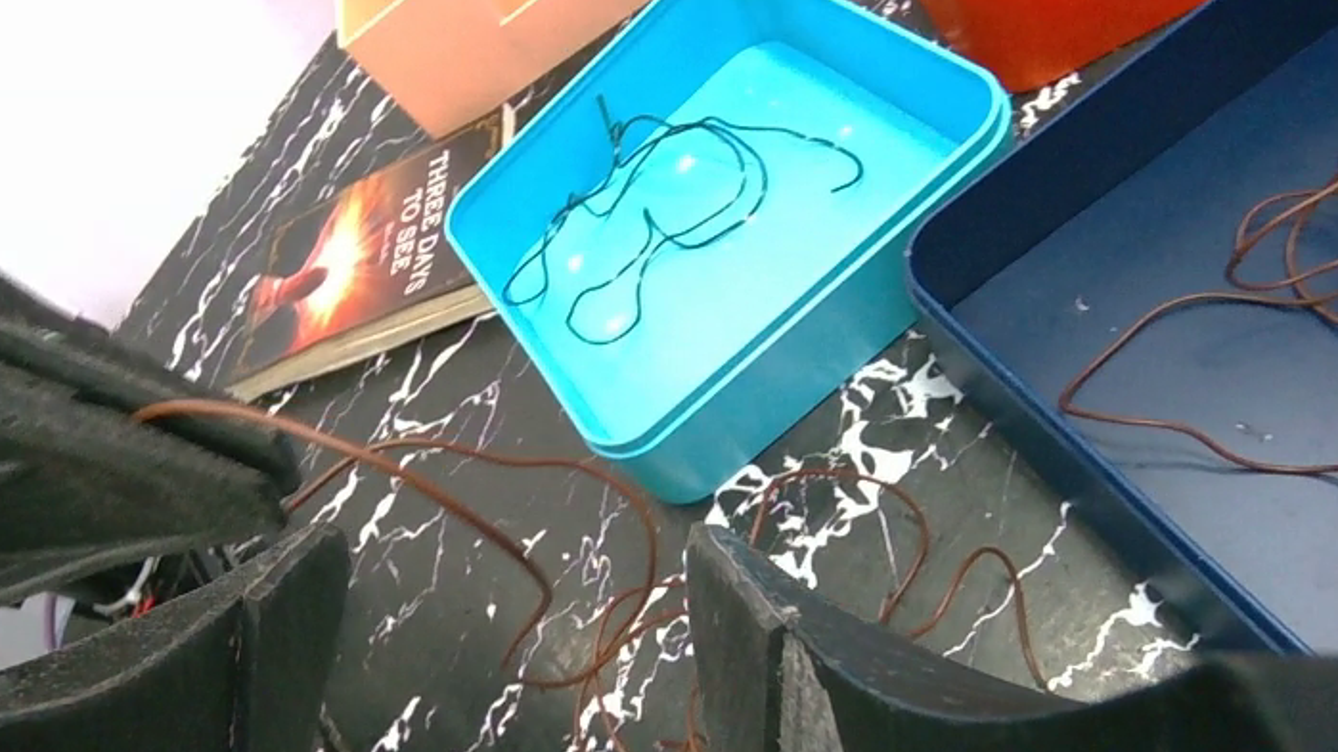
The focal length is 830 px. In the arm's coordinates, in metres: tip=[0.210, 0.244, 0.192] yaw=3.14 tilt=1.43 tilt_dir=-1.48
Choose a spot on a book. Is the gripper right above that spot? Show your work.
Book: pixel (364, 282)
Where the gripper would land: (817, 712)
Gap right in the picture ≈ -0.219 m
Gap up in the picture ≈ 0.277 m
Picture right, in the arm's axes = (cos(yaw), sin(yaw)) = (cos(3.14), sin(3.14)) = (-1.000, 0.002)
Picture up, in the arm's axes = (-sin(yaw), cos(yaw)) = (-0.002, -1.000)
Move = gap right · picture right + gap up · picture up = -0.219 · (-1.000, 0.002) + 0.277 · (-0.002, -1.000) = (0.218, -0.277) m
New position = tip + move = (0.210, 0.244) + (0.218, -0.277) = (0.428, -0.033) m
Length of the move = √(0.218² + (-0.277)²) = 0.352 m
Lined up (within 0.02 m)? 0.352 ≥ 0.02, so no
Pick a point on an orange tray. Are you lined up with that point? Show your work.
Orange tray: pixel (1028, 23)
Where the gripper would land: (817, 712)
Gap right in the picture ≈ 0.131 m
Gap up in the picture ≈ 0.218 m
Picture right, in the arm's axes = (cos(yaw), sin(yaw)) = (cos(3.14), sin(3.14)) = (-1.000, 0.002)
Picture up, in the arm's axes = (-sin(yaw), cos(yaw)) = (-0.002, -1.000)
Move = gap right · picture right + gap up · picture up = 0.131 · (-1.000, 0.002) + 0.218 · (-0.002, -1.000) = (-0.131, -0.218) m
New position = tip + move = (0.210, 0.244) + (-0.131, -0.218) = (0.079, 0.026) m
Length of the move = √((-0.131)² + (-0.218)²) = 0.254 m
Lined up (within 0.02 m)? 0.254 ≥ 0.02, so no
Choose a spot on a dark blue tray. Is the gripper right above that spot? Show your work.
Dark blue tray: pixel (1086, 232)
Where the gripper would land: (817, 712)
Gap right in the picture ≈ 0.125 m
Gap up in the picture ≈ 0.145 m
Picture right, in the arm's axes = (cos(yaw), sin(yaw)) = (cos(3.14), sin(3.14)) = (-1.000, 0.002)
Picture up, in the arm's axes = (-sin(yaw), cos(yaw)) = (-0.002, -1.000)
Move = gap right · picture right + gap up · picture up = 0.125 · (-1.000, 0.002) + 0.145 · (-0.002, -1.000) = (-0.125, -0.145) m
New position = tip + move = (0.210, 0.244) + (-0.125, -0.145) = (0.085, 0.099) m
Length of the move = √((-0.125)² + (-0.145)²) = 0.191 m
Lined up (within 0.02 m)? 0.191 ≥ 0.02, so no
